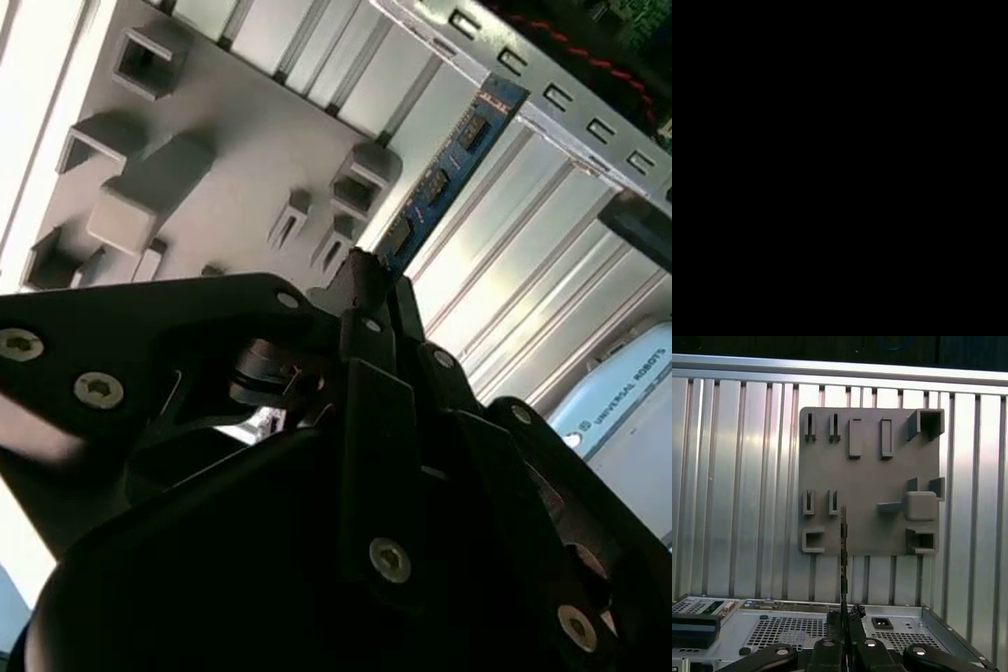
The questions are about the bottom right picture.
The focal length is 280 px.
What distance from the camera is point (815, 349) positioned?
1.216 meters

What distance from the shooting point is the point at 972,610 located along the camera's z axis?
0.420 m

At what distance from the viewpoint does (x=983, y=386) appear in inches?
17.01

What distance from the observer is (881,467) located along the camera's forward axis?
0.411 m

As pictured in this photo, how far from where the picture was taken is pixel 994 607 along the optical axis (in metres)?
0.422

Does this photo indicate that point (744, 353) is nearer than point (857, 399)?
No

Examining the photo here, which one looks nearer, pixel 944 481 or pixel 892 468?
pixel 944 481

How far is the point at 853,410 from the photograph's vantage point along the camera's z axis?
1.349 ft

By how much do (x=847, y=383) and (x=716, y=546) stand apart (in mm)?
310

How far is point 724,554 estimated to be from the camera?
39.7 cm

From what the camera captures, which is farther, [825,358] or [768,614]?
[825,358]

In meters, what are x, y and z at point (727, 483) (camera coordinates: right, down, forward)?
(-0.165, -0.030, 0.400)

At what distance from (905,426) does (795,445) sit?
6.49 inches

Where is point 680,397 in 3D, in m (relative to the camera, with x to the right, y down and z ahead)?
(-0.237, -0.159, 0.399)

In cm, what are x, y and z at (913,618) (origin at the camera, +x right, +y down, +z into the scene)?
(10.3, 16.3, 39.4)

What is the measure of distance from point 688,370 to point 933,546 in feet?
1.425

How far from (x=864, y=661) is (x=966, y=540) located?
0.367 meters

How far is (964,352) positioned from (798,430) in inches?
48.10

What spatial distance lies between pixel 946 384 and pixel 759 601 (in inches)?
16.61

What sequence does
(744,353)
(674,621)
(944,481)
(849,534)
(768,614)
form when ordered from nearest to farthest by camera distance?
(674,621) < (768,614) < (944,481) < (849,534) < (744,353)

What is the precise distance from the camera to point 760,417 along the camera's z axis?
0.407 metres

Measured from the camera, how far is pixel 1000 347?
4.283 feet

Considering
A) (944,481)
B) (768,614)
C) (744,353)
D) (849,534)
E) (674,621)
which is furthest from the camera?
(744,353)
